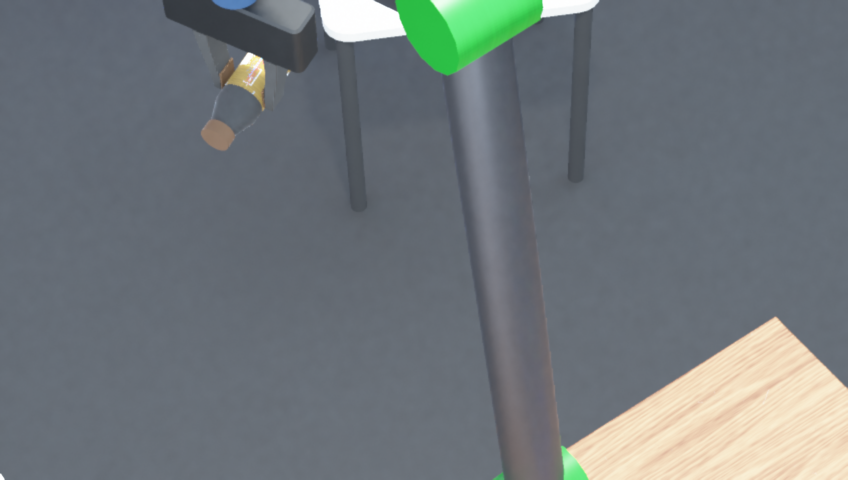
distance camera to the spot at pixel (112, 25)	3.78 m
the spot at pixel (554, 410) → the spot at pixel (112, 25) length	2.16 m
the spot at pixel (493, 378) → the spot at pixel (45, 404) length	1.66 m
